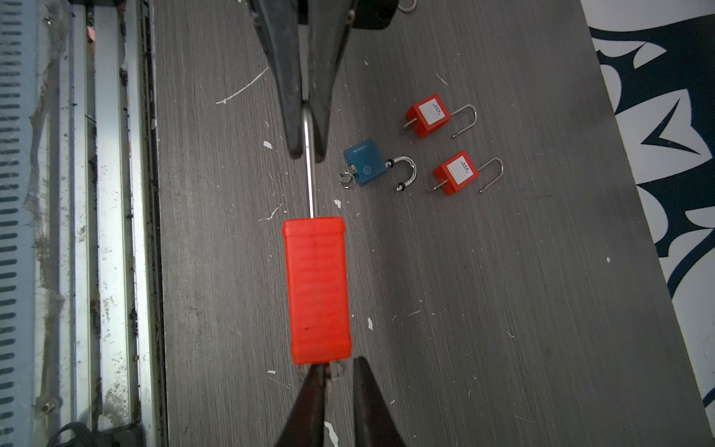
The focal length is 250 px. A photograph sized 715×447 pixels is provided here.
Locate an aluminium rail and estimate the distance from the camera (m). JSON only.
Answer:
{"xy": [112, 232], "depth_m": 0.250}

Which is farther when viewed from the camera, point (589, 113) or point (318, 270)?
point (589, 113)

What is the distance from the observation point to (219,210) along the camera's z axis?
0.276 metres

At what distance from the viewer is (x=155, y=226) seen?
0.264m

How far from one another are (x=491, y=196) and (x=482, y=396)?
9.55 inches

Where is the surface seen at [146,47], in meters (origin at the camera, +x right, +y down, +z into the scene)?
(-0.228, -0.195, 0.294)

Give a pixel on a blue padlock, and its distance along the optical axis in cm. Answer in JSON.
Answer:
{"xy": [365, 162], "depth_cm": 30.5}

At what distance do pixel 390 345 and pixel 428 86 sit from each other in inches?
13.15

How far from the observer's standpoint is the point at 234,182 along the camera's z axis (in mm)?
285

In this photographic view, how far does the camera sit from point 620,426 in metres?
0.340

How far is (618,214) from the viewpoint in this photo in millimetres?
405

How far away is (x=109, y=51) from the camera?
10.96 inches

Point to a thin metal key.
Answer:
[329, 392]

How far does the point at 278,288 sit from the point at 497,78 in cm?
44.1

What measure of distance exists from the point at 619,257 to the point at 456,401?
34.5cm

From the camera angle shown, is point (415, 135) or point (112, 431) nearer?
point (112, 431)

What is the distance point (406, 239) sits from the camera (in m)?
0.316

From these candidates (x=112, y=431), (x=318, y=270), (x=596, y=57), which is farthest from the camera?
(x=596, y=57)

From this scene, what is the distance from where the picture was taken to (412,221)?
0.322m

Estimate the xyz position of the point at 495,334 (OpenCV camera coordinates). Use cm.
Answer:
(19.8, 13.1, 32.1)
